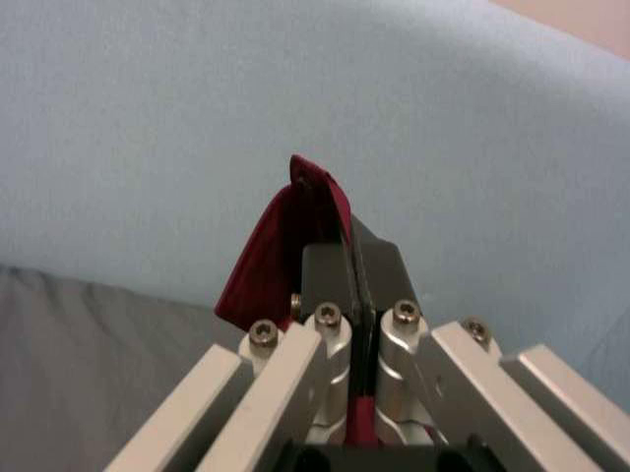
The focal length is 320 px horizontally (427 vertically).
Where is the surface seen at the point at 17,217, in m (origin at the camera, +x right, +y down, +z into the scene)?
(-0.383, -0.019, 0.408)

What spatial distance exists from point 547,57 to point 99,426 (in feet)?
1.90

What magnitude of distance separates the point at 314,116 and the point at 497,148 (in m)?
0.24

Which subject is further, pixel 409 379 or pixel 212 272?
pixel 212 272

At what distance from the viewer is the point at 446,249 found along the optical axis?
46.8 centimetres

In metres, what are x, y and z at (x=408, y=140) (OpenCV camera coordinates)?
(0.121, -0.093, 0.404)

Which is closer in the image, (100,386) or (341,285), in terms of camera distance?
(341,285)

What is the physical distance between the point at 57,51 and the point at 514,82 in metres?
0.53

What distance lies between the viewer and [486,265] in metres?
0.48

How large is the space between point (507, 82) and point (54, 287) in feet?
2.00

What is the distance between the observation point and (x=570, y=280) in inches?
19.89

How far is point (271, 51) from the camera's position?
0.36 metres

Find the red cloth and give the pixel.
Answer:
(280, 247)

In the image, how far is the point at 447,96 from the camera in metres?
0.39

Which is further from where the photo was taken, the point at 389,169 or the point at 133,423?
the point at 389,169

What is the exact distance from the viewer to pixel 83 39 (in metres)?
0.34

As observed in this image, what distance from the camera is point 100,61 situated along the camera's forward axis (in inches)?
13.80

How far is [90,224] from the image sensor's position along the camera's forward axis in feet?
1.39
